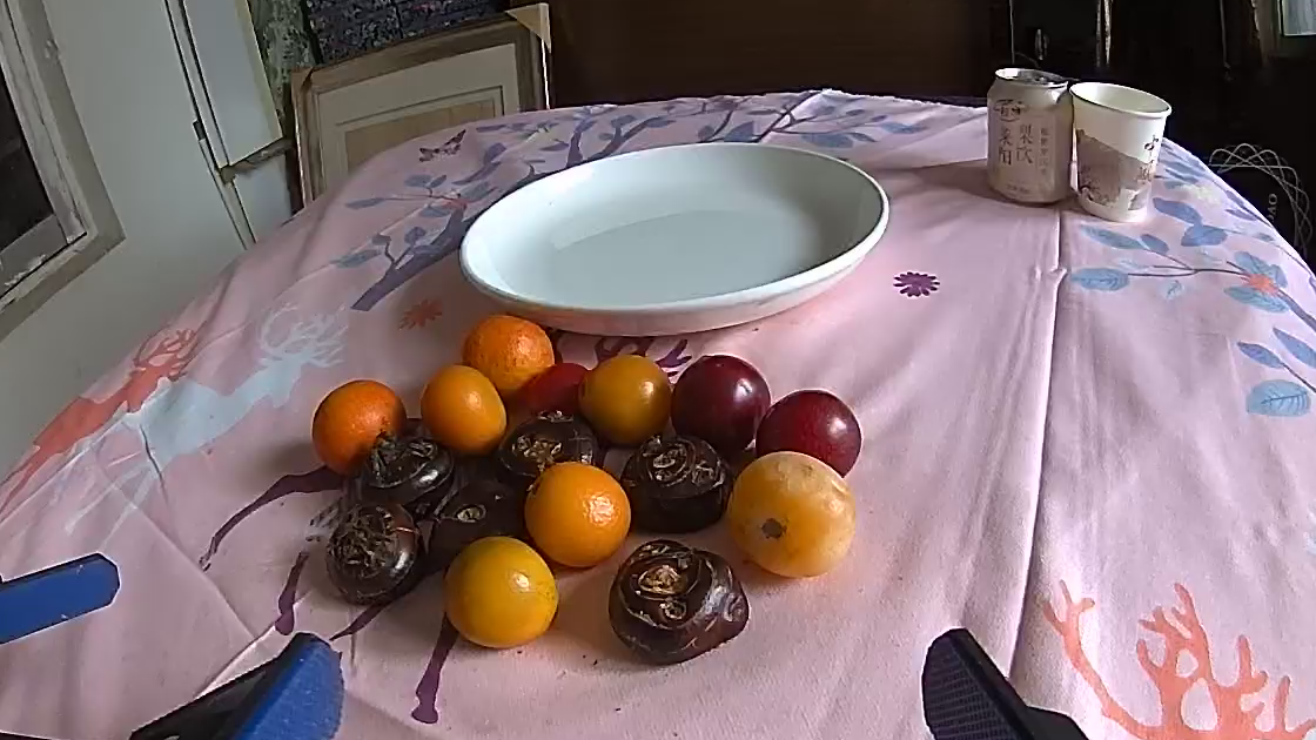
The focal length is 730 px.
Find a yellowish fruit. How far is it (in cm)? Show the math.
Location: (502, 597)
Endpoints: (444, 592), (556, 592)
Span in pixels = 556 - 444 = 112 px
Actual span ~ 3.6 cm
Distance = focal length * actual span / span in pixels = 730 * 3.6 / 112 = 23.5 cm
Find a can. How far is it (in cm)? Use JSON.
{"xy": [1031, 108], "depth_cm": 39.7}
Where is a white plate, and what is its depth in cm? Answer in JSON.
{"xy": [685, 236], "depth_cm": 45.2}
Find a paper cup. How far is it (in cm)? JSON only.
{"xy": [1115, 120], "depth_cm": 35.3}
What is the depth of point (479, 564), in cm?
22.6
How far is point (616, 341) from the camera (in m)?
0.375
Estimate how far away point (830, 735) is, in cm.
18.8
